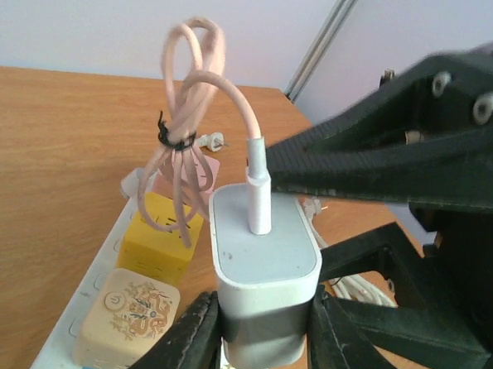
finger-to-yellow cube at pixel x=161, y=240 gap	0.199 m
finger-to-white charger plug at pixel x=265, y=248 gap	0.024 m
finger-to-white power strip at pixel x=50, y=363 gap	0.225 m
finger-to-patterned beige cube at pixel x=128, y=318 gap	0.164 m
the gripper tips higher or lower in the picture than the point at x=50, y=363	higher
